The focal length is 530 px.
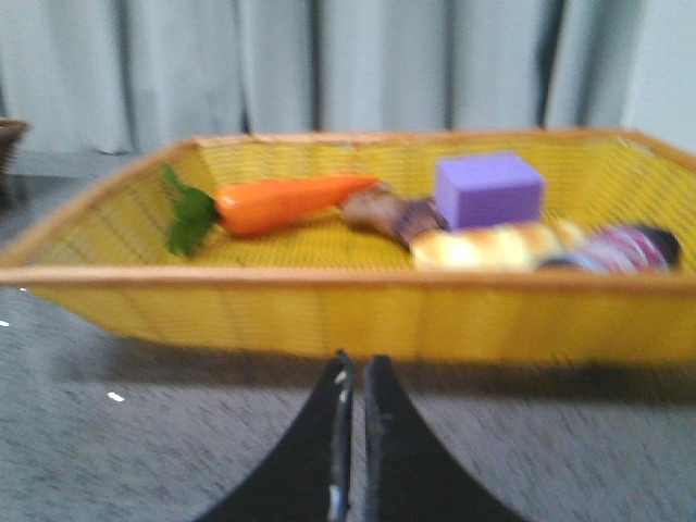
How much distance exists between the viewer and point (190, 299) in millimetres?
239

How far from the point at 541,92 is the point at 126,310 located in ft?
1.662

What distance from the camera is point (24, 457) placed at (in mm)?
223

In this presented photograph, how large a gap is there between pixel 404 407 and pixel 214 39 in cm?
60.0

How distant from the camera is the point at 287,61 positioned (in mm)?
610

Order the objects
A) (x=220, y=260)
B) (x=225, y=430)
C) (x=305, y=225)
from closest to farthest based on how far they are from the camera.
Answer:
(x=225, y=430), (x=220, y=260), (x=305, y=225)

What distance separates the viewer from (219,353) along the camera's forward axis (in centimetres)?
28.6

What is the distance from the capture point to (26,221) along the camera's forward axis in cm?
47.9

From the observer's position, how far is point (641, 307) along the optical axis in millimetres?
207

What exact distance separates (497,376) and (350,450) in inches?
7.47

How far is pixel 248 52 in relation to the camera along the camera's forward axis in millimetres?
605

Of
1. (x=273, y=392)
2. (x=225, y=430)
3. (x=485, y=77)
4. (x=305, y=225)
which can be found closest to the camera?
(x=225, y=430)

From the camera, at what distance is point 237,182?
48.2 cm

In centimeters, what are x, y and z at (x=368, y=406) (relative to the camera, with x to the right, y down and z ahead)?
(0.3, 2.7, 9.2)

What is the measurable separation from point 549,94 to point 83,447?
55.8 centimetres

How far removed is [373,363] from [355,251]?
0.284 m

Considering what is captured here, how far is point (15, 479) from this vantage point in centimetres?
21.2

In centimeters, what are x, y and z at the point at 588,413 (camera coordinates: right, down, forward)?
(10.5, 7.3, 23.8)

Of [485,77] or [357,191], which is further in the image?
[485,77]

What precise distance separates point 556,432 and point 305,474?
0.188m

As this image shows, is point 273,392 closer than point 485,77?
Yes

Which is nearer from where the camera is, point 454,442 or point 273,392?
point 454,442

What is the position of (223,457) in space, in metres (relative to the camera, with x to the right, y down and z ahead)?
(-0.053, 0.085, 0.220)
